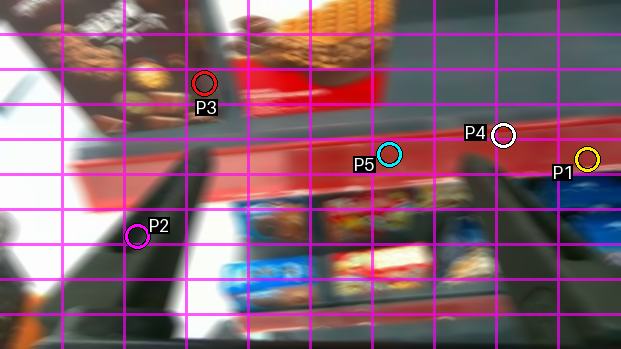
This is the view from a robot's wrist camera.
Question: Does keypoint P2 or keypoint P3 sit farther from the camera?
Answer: keypoint P3

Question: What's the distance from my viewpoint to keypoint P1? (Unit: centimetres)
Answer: 21

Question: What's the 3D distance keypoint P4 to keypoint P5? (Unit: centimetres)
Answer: 8

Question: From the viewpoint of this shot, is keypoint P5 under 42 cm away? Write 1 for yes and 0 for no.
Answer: 1

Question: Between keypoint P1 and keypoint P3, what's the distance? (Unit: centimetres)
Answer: 26

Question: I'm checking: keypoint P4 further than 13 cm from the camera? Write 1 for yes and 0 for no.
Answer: 1

